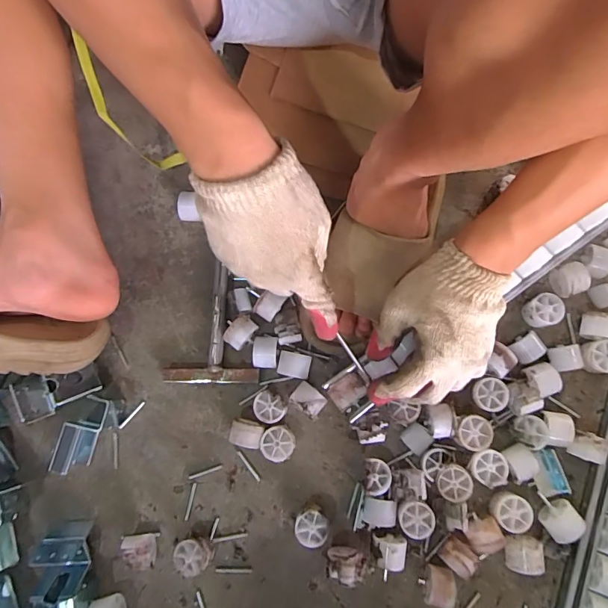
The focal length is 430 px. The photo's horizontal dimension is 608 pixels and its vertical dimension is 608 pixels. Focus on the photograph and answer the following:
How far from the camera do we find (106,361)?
0.491 meters

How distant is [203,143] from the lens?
0.280m

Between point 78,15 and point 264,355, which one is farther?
point 264,355

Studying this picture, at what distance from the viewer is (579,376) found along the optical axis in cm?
48.1

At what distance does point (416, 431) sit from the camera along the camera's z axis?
46.2 cm

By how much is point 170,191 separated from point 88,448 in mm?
309

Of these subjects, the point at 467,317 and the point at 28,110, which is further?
the point at 28,110

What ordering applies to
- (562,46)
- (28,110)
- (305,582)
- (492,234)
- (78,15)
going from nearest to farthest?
(562,46) → (78,15) → (492,234) → (28,110) → (305,582)

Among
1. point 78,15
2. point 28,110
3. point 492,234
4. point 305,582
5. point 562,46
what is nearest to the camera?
point 562,46

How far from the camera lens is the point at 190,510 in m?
0.464

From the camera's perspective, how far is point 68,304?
41.0 cm

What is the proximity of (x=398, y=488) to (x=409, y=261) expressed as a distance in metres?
0.230

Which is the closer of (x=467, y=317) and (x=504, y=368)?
(x=467, y=317)

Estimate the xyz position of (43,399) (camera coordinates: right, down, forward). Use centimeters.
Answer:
(-28.7, 10.5, 47.7)

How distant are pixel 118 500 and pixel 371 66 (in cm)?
56.3

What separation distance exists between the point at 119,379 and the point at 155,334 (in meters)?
0.064

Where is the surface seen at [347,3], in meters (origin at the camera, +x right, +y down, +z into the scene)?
(0.038, -0.260, 0.374)

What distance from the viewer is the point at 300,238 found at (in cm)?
30.7

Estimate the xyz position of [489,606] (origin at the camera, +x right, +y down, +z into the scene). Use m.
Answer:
(0.188, 0.306, 0.439)

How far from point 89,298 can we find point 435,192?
37.3cm

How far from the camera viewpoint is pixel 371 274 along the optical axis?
16.95 inches

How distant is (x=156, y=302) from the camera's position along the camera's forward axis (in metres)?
0.506

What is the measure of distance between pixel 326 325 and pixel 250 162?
6.01 inches
